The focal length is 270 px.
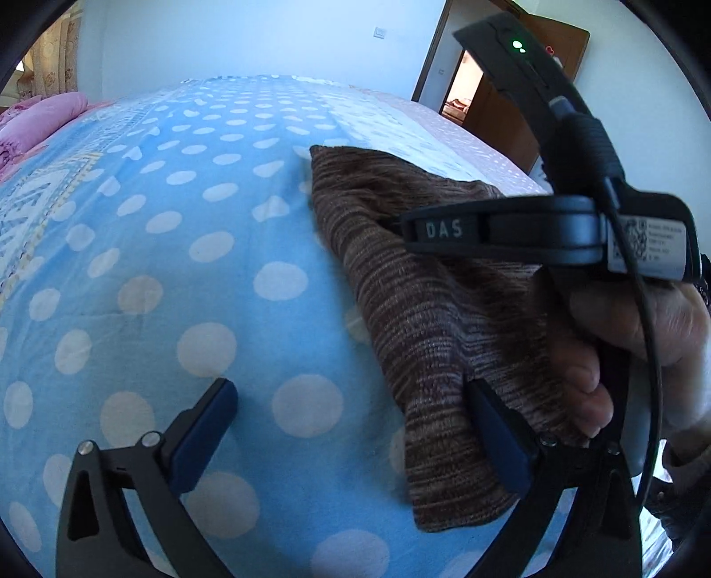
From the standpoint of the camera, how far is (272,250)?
16.6cm

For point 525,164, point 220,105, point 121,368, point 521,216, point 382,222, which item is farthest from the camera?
point 525,164

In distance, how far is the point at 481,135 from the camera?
2041mm

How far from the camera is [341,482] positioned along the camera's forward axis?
0.310 feet

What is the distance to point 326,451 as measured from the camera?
0.335 feet

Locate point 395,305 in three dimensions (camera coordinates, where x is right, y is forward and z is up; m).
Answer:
(0.022, 0.120, -0.001)

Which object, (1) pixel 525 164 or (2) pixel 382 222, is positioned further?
(1) pixel 525 164

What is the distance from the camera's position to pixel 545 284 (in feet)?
0.327

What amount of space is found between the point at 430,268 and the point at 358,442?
8.7cm

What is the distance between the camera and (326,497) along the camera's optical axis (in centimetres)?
8.9

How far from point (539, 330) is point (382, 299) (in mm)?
100

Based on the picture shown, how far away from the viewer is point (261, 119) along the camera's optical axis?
33.7cm

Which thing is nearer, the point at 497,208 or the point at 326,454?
the point at 497,208

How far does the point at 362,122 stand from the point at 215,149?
0.282 metres

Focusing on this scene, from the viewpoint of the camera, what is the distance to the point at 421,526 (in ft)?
0.260

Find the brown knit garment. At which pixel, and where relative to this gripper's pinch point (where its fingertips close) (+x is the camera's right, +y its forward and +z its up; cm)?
(427, 311), offset (3.5, -1.5, 3.1)

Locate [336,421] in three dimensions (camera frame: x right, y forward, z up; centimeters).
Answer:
(-0.5, 11.1, -5.2)

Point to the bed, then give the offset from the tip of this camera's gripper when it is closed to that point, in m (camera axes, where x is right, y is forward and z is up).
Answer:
(187, 276), offset (-0.094, 0.009, 0.050)

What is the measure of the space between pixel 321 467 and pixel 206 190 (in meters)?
0.222
